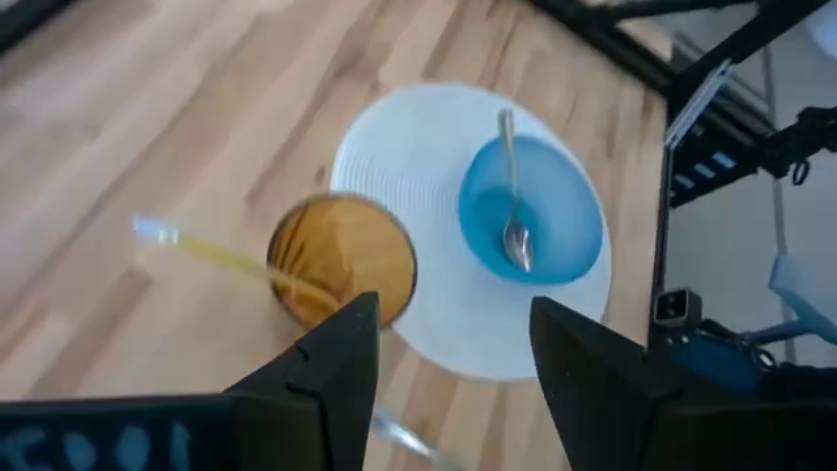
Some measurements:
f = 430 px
To push the silver spoon located at (515, 233) toward the silver utensil located at (387, 427), should I put my hand on the left or right side of the silver spoon located at (515, 233), as seen from the camera? Answer: right
Sweeping across the image from its right edge, which of the silver utensil located at (387, 427) or the silver spoon located at (515, 233) would the gripper draw level with first? Answer: the silver spoon
